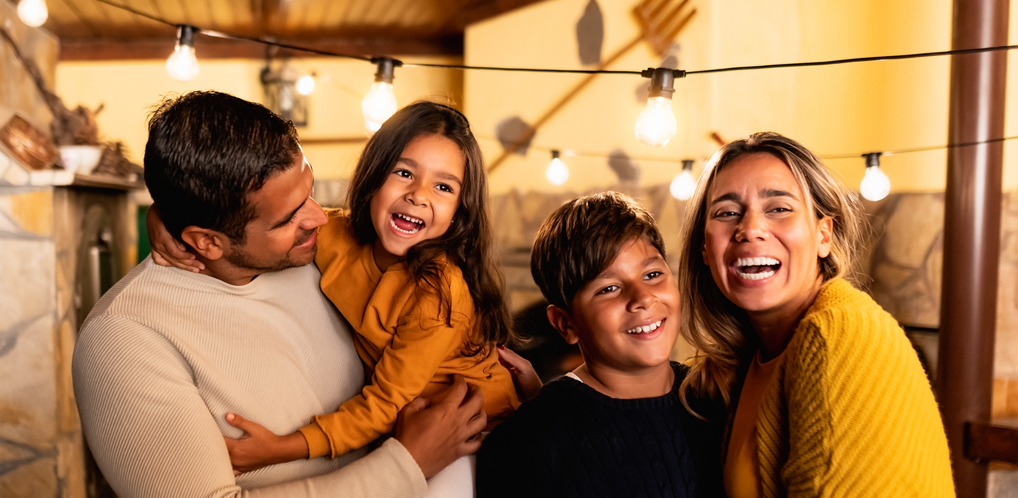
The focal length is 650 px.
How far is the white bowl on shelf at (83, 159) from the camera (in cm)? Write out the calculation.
Opposite edges: (59, 149), (103, 149)
True size ≈ 22.6 cm
Size in pixels = 103 - 59 = 44 px
Distance from the camera = focal length * true size / size in pixels = 650 * 22.6 / 44 = 333.9 cm
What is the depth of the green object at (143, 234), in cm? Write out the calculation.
Opposite edges: (144, 205), (143, 260)
True size ≈ 36.1 cm
Size in pixels = sqrt((144 - 143)^2 + (260 - 205)^2) = 55 px
Distance from the camera = focal length * true size / size in pixels = 650 * 36.1 / 55 = 426.6 cm
